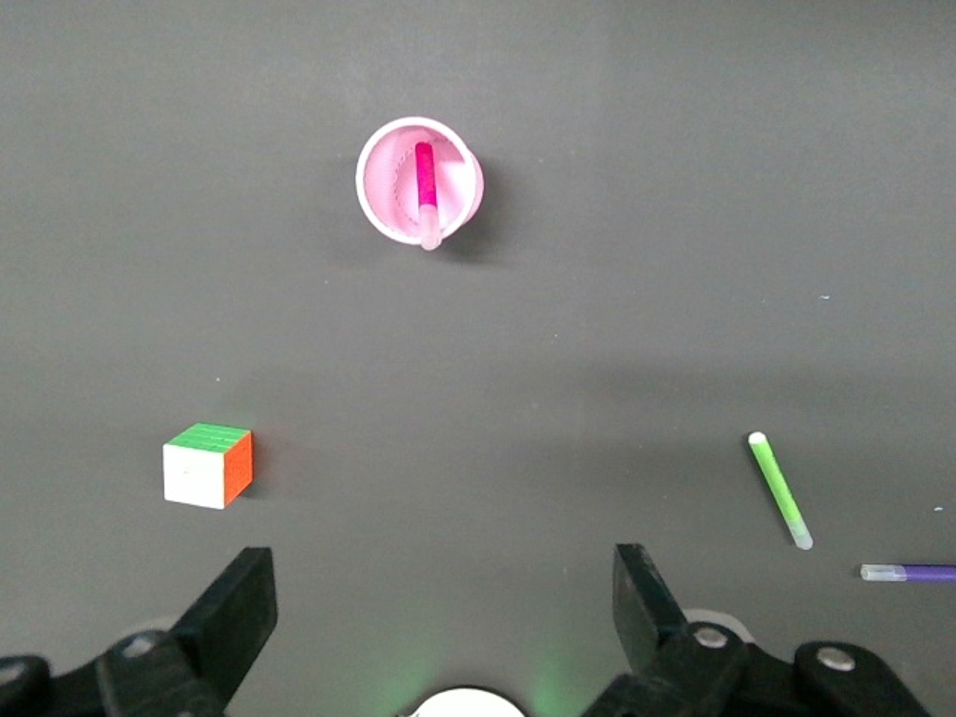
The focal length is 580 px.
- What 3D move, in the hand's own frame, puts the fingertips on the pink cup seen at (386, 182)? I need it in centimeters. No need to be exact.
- left 7 cm, then up 19 cm, then forward 34 cm
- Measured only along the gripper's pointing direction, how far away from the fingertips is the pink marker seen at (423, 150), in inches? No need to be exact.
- 13 in
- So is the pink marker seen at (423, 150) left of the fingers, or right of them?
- left
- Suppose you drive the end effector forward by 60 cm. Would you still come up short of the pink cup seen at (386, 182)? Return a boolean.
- false
